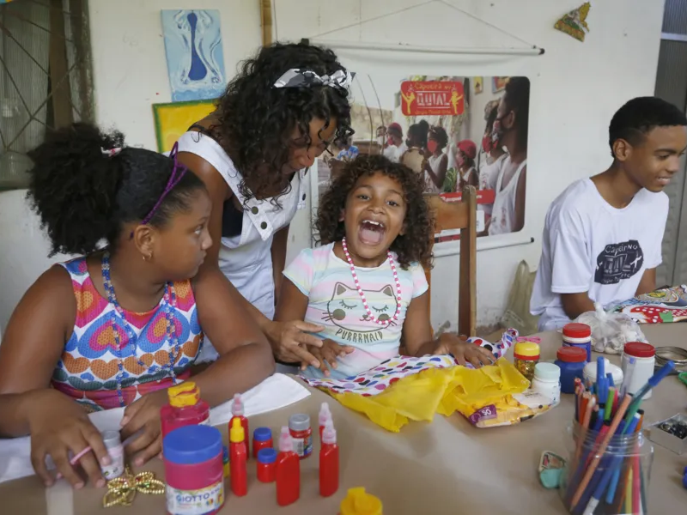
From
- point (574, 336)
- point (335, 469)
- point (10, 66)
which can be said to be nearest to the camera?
point (335, 469)

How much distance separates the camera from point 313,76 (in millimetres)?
1465

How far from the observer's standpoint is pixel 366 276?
1822 mm

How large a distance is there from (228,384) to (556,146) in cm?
315

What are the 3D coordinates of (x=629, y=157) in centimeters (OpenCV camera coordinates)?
(106, -37, 209)

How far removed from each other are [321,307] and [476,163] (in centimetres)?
197

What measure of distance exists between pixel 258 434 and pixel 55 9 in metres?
2.11

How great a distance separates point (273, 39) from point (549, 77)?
1832 millimetres

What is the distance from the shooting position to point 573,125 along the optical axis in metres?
3.70

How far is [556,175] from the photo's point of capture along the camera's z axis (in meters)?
3.73

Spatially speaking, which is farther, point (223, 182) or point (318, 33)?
point (318, 33)

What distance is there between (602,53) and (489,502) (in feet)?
11.9

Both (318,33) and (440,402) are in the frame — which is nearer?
(440,402)

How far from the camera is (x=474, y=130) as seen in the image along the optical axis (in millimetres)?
3356

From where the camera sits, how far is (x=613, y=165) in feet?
7.14

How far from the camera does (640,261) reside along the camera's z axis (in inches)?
84.4

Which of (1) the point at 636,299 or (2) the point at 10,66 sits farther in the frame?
(2) the point at 10,66

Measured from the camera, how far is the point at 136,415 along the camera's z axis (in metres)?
1.02

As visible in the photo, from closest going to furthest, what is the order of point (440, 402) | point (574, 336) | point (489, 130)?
1. point (440, 402)
2. point (574, 336)
3. point (489, 130)

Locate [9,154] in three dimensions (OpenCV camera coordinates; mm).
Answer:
(-1364, -422, 2321)

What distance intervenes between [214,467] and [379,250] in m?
1.09

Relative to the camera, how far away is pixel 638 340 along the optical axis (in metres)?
1.49

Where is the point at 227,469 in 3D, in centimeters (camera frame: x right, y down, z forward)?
(-19, 34, 91)
